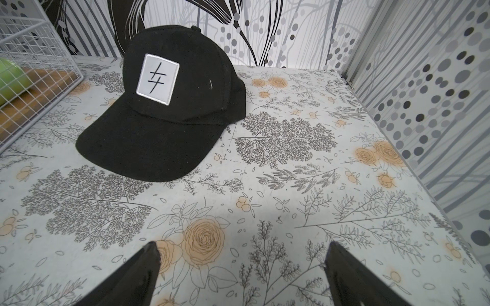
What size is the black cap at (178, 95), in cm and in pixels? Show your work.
Actual span: about 19.3 cm
Opposite edges: (133, 178), (209, 39)
Apparent span = sqrt((209 - 133)^2 + (178 - 39)^2) = 158 px
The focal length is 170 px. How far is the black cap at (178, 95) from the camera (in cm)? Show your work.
Distance from the camera = focal length * actual span / apparent span = 170 * 19.3 / 158 = 20.8 cm
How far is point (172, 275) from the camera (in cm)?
14.8
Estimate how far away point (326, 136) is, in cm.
26.9
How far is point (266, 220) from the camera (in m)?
0.18
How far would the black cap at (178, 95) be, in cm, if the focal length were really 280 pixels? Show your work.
Distance from the camera = focal length * actual span / apparent span = 280 * 19.3 / 158 = 34.2 cm
